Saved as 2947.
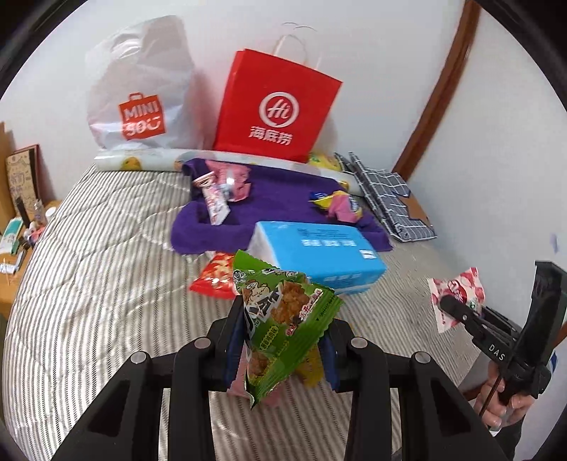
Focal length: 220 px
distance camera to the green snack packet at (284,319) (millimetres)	90
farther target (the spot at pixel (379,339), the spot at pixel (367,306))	spot at pixel (367,306)
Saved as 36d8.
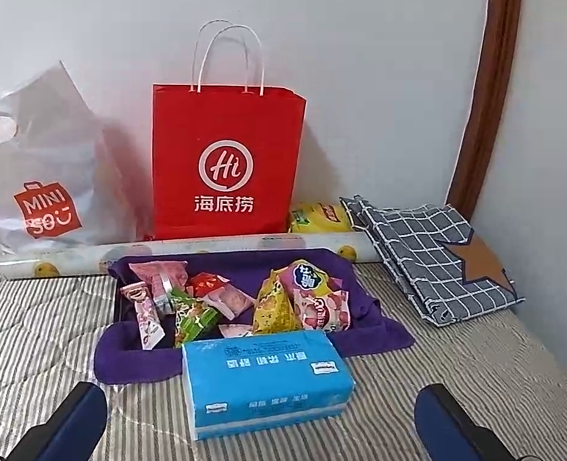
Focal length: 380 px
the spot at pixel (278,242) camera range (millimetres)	606
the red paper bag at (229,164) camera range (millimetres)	576
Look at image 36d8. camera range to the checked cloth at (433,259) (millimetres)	649
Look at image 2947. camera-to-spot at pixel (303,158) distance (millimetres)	508
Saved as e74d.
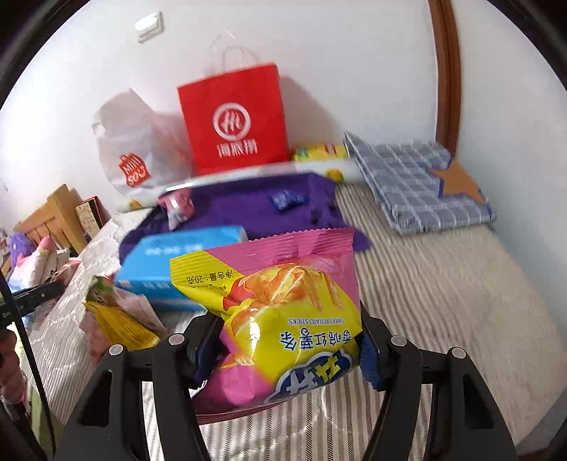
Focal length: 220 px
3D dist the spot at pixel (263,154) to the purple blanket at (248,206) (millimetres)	145
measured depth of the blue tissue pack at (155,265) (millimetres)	204
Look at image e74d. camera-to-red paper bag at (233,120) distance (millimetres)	413
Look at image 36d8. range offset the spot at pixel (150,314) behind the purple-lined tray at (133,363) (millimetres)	69
